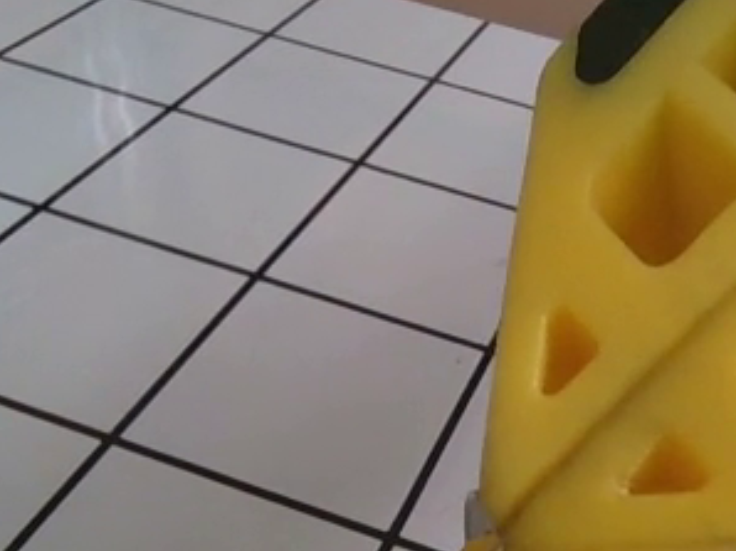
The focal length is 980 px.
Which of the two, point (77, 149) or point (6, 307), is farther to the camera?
point (77, 149)

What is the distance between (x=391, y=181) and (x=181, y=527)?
0.217 m

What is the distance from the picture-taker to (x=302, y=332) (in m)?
0.379

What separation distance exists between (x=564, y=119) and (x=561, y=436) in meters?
0.025

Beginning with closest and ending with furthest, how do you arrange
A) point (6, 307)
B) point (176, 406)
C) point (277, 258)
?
point (176, 406), point (6, 307), point (277, 258)

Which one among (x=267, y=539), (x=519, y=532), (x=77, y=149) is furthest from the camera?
(x=77, y=149)

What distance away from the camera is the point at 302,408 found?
0.346m

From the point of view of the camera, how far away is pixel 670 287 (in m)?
0.069

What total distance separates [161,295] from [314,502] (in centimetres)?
12.0

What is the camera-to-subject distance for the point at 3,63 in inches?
21.06

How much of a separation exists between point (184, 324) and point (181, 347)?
0.013 m

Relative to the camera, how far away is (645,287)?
70 millimetres

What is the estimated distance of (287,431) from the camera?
0.338m

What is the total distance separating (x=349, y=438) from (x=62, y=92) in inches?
10.55

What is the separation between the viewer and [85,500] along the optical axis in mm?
310

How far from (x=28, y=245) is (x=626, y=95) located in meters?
0.370

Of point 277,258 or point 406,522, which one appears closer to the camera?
point 406,522

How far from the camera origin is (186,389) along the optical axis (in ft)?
1.153

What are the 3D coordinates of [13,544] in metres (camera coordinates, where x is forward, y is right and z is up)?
(0.296, -0.104, -0.080)

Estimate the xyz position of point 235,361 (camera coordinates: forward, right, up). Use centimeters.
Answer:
(36.5, -4.7, -3.2)

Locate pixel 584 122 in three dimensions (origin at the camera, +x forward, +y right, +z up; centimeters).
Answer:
(7.7, 1.7, 1.2)

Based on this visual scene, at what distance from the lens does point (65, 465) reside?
1.054 ft

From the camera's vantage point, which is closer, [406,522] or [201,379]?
[406,522]
